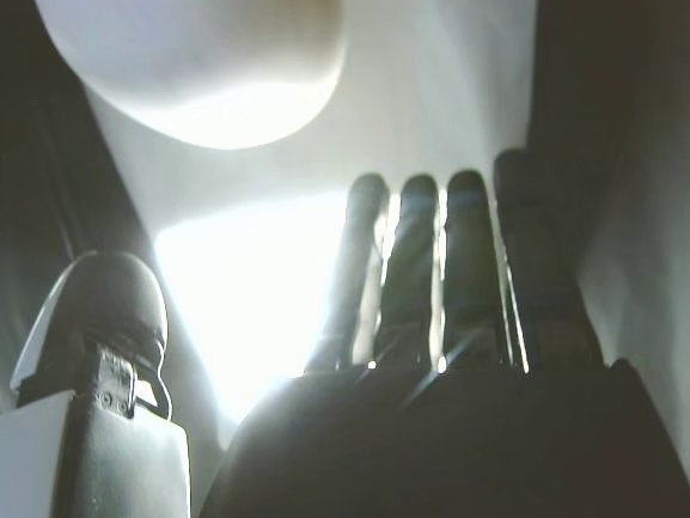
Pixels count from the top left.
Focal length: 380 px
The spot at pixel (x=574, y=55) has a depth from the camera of 0.430 m.
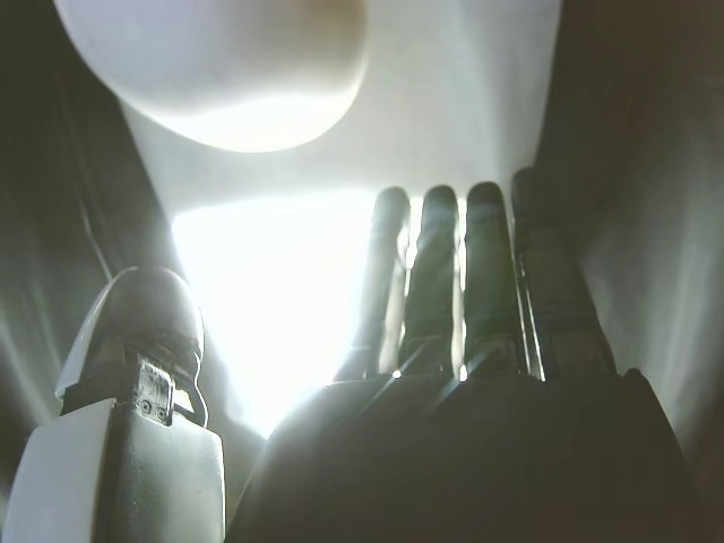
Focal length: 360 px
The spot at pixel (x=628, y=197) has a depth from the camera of 0.463 m.
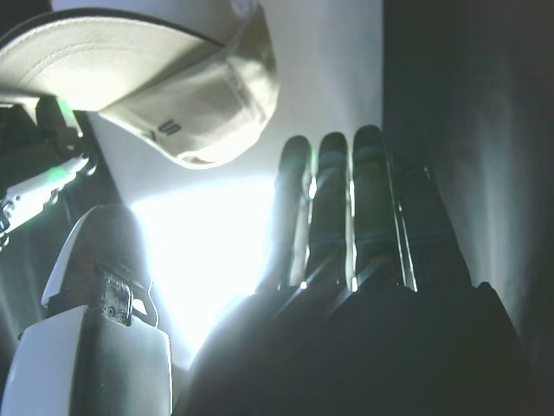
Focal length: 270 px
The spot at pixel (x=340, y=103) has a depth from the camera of 0.544 m.
